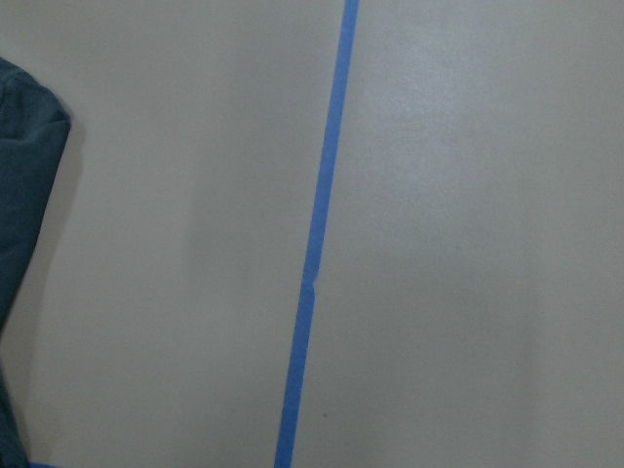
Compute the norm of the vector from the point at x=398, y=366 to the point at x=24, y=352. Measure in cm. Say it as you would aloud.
twenty-four centimetres
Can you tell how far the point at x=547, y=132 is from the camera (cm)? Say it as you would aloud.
thirty centimetres
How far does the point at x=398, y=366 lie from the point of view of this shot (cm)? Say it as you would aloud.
twenty-seven centimetres
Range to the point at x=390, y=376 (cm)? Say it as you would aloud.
twenty-seven centimetres
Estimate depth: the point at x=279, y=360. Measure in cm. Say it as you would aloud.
twenty-eight centimetres
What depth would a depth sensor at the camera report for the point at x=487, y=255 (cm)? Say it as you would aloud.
twenty-eight centimetres
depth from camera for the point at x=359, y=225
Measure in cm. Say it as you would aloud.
twenty-nine centimetres
